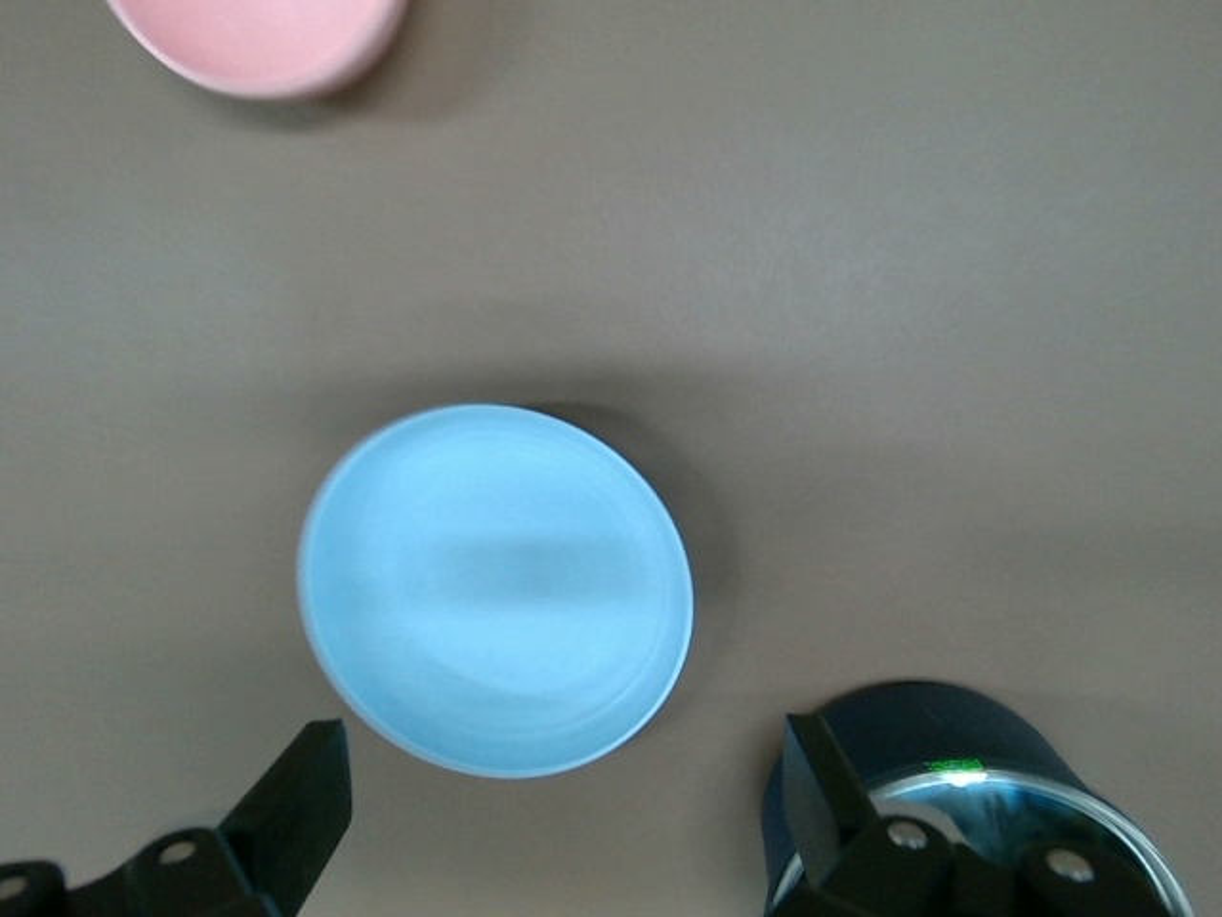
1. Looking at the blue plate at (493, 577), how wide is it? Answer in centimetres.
20.1 centimetres
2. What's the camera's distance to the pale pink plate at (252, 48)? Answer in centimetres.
34.1 centimetres
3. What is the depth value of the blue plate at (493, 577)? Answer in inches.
15.4 inches
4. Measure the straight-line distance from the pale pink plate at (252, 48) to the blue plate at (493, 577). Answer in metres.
0.279 metres
